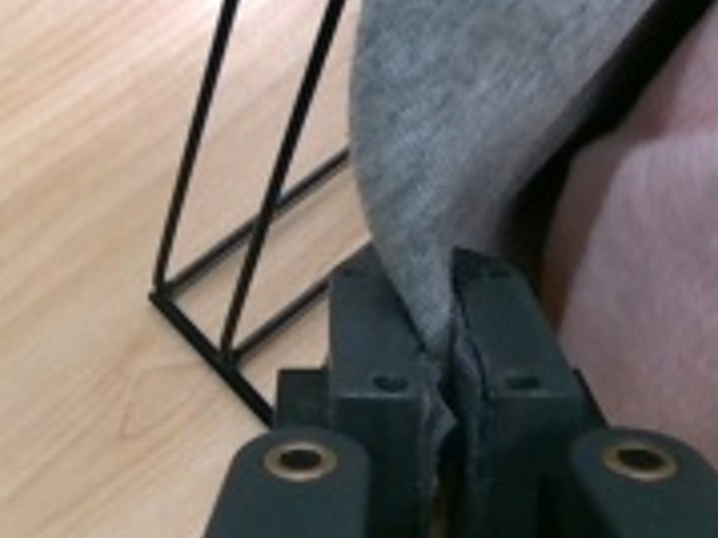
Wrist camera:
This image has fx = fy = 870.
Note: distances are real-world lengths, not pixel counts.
> Based on this photo, what's the distance between the point at (318, 451) and the point at (238, 519)?
roughly 1.1 cm
> The point at (202, 375) closer than 40 cm to the lens? True or false?
true
> Are the camera and the point at (318, 451) less than 10 cm apart? True or false?
true
> Depth to the point at (198, 327), please.
roughly 24.5 cm
> Depth estimate for the point at (363, 371), please.
roughly 8.5 cm
